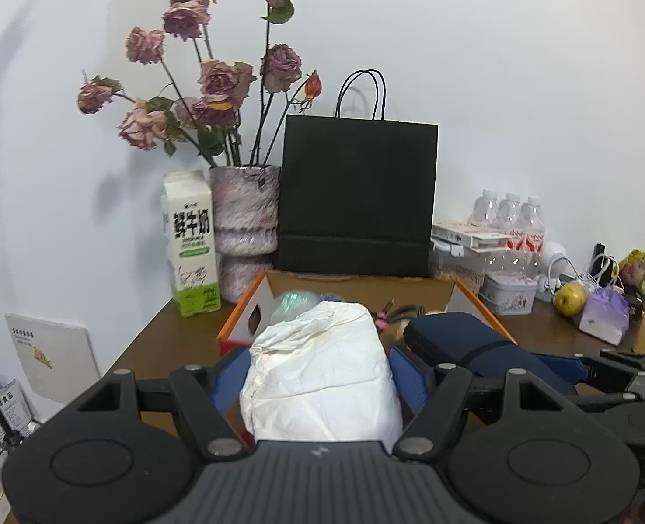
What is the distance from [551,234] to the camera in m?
0.643

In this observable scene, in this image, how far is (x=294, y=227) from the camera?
1.741 ft

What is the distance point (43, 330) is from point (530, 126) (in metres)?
1.399

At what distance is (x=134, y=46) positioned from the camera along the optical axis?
1.145 ft

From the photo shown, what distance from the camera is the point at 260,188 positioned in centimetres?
50.0

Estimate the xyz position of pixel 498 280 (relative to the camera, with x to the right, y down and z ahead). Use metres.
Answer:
(0.331, 0.033, 0.550)

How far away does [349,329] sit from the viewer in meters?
0.157

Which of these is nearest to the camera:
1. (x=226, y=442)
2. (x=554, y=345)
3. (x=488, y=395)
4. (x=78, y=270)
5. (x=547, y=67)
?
(x=226, y=442)

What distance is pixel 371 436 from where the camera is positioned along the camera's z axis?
105mm

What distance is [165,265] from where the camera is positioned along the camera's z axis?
0.655 meters

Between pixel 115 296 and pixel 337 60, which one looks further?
pixel 115 296

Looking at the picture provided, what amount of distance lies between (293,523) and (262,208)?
1.635 ft

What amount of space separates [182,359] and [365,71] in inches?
22.02

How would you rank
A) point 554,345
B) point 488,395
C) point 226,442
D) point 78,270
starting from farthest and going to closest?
point 78,270 → point 554,345 → point 488,395 → point 226,442

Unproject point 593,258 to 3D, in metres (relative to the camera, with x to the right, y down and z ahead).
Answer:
(0.727, -0.016, 0.652)

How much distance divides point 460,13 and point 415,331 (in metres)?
0.687

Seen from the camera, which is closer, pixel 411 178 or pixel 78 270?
pixel 411 178

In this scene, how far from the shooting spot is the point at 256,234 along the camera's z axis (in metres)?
0.518

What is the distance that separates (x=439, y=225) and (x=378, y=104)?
0.852 ft

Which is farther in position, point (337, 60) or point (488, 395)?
point (337, 60)

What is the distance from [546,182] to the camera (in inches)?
23.92

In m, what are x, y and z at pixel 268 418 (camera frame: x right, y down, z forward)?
(-0.021, 0.059, 0.112)

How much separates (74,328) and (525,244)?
44.92 inches
